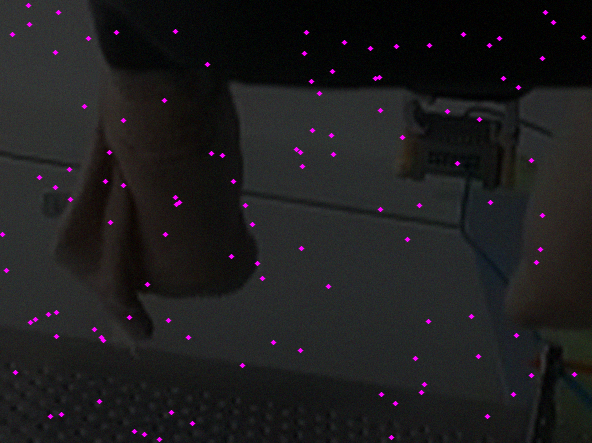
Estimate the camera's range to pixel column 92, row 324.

Roughly 47.4in.

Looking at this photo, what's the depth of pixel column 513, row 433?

Roughly 28.1in.

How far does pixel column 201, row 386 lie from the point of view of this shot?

Roughly 27.8in.

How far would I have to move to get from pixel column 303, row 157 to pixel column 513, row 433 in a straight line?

Roughly 25.2in.

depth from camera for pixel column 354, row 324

Roughly 47.4in.

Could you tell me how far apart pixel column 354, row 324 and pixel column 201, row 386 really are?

Roughly 20.2in.

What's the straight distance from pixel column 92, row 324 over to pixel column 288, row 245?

Roughly 9.0in.

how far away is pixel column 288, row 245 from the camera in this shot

Roughly 47.1in.

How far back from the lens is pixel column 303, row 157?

Roughly 51.3in.

